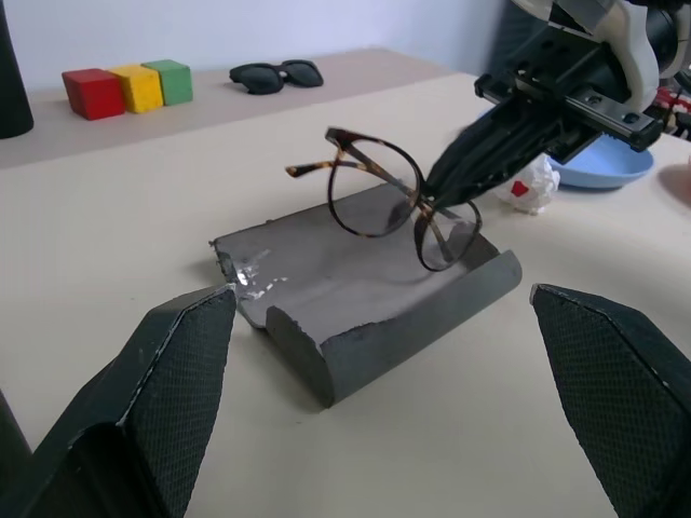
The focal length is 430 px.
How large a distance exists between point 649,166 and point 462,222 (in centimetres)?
31.0

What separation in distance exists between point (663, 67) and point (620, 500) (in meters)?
0.238

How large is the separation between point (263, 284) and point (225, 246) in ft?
0.106

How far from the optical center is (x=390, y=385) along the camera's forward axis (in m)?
0.216

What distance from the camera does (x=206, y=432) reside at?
0.270ft

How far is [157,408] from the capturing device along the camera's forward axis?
6.3 cm

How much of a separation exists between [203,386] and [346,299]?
0.183 m

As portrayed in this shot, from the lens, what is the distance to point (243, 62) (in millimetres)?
679

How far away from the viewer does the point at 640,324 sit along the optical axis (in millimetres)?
72

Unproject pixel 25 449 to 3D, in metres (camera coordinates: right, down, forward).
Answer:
(-0.128, 0.076, 0.170)

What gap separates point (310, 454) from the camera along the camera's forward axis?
0.182m

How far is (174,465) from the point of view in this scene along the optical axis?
6.7cm

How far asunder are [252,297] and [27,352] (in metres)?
0.113

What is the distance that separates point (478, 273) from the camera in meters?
0.247

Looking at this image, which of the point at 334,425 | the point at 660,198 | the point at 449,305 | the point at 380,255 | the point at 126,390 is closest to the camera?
the point at 126,390

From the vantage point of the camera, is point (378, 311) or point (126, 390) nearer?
point (126, 390)

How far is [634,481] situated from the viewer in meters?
0.067

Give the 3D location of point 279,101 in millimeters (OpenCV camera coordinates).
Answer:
(-86, -209, 555)

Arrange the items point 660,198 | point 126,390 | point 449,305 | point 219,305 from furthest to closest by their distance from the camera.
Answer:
point 660,198 > point 449,305 > point 219,305 > point 126,390

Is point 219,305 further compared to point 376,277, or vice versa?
point 376,277

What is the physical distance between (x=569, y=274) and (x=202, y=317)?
29.6cm

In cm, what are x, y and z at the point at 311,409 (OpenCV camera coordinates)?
(-1.6, 6.9, 20.0)
